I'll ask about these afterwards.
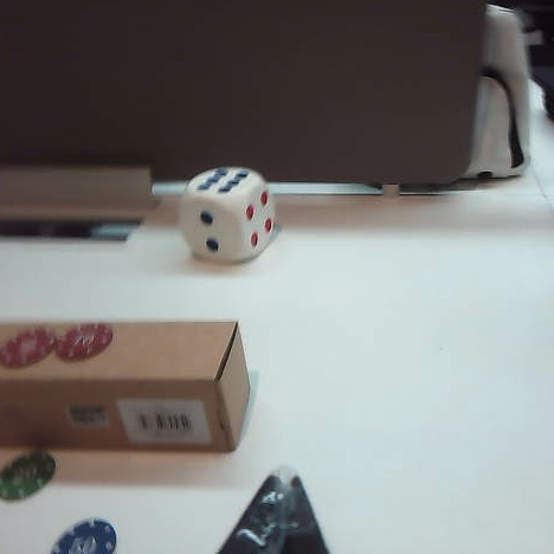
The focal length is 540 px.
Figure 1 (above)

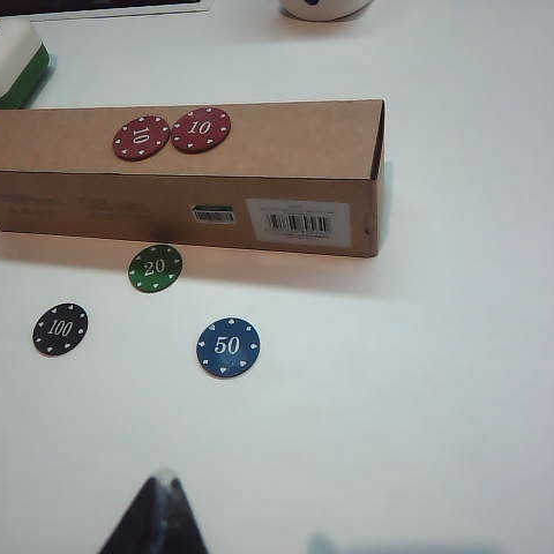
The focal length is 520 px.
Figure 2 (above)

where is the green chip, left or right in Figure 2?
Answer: left
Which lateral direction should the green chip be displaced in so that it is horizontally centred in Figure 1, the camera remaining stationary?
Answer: right
